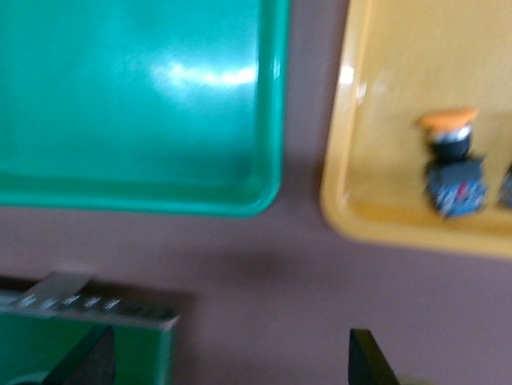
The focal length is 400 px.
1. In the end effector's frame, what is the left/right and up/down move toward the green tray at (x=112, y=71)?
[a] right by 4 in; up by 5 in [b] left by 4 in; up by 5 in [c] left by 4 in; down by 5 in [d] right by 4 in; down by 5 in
[b] left by 4 in; up by 5 in
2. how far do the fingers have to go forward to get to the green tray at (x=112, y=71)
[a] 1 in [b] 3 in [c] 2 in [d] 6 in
[d] 6 in
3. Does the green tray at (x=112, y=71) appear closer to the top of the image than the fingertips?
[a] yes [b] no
[a] yes
